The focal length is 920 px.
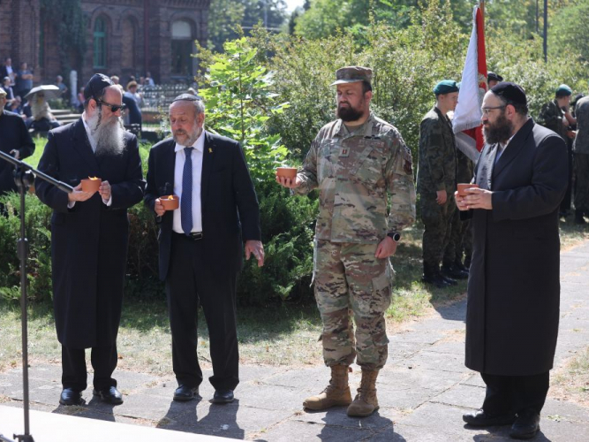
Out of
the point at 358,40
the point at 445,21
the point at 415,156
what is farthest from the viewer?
the point at 358,40

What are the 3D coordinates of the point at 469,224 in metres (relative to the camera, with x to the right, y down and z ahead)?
(1.96, 0.04, 10.41)

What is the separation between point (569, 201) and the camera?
50.5 feet

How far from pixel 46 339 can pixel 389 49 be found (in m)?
6.91

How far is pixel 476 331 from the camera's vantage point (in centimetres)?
544

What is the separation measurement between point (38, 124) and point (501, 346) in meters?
13.0

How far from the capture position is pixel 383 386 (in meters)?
6.34

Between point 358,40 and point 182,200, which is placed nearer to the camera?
point 182,200

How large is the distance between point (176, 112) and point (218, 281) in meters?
1.13

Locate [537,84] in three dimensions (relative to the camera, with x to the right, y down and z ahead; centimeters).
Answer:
(434, -244, 1661)

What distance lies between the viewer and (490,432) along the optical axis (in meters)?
5.39

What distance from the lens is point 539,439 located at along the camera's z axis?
5.26 m

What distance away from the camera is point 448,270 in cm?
1039

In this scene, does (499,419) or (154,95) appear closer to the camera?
(499,419)

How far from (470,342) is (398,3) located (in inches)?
950

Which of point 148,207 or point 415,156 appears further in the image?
point 415,156

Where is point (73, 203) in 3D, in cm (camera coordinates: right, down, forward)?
(-143, -11, 598)

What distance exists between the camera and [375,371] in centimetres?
572

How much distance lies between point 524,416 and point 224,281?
6.73 ft

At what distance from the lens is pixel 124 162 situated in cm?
623

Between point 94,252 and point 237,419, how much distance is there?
57.2 inches

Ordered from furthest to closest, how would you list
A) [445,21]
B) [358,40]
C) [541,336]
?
[358,40]
[445,21]
[541,336]

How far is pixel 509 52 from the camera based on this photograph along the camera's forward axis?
18561mm
